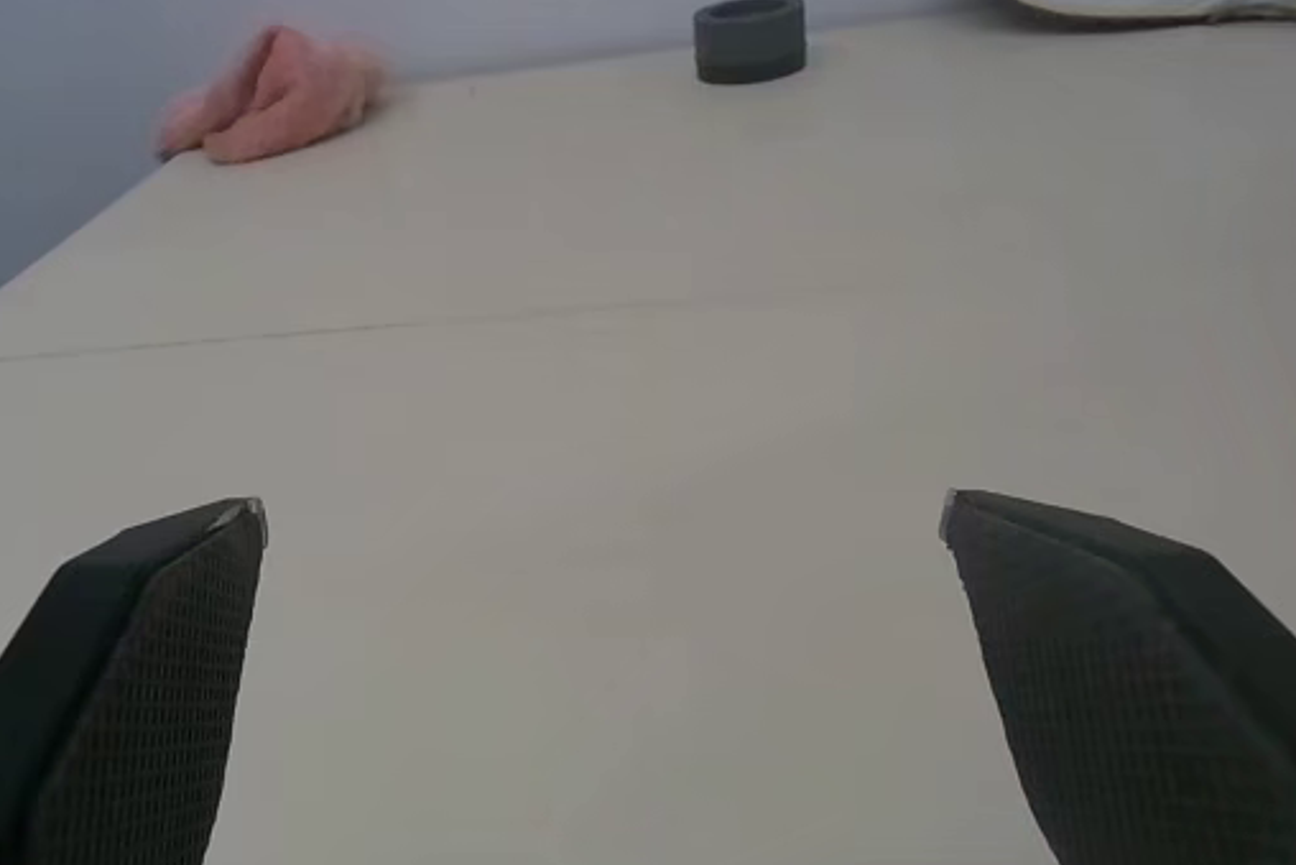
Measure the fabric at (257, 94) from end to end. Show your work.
Physical span ≈ 15.2 cm
Opposite edges: (164, 118), (380, 64)
Apparent span = √((380 − 164)² + (118 − 64)²) = 223 px
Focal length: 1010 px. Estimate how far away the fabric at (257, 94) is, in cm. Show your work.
Depth = focal length × physical span / apparent span = 1010 × 15.2 / 223 = 68.8 cm
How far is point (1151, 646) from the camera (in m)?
0.07
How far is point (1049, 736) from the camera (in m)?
0.09
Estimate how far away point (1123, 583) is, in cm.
7.3
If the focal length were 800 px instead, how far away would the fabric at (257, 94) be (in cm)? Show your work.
Depth = focal length × physical span / apparent span = 800 × 15.2 / 223 = 54.5 cm
